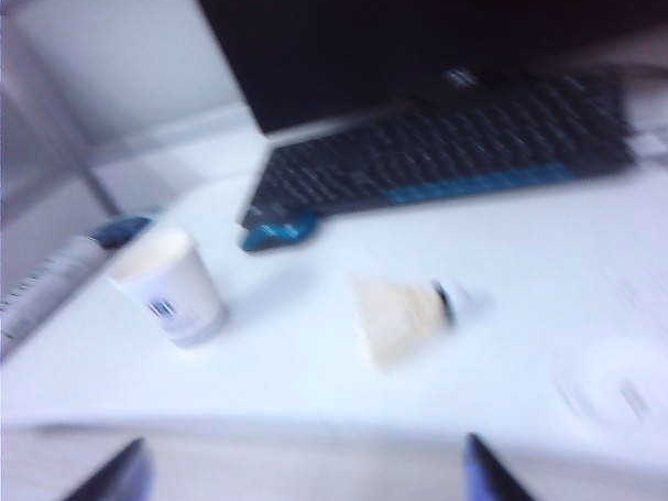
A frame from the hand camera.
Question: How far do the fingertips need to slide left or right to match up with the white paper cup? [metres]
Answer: left by 0.153

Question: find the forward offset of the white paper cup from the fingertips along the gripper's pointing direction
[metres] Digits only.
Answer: 0.262

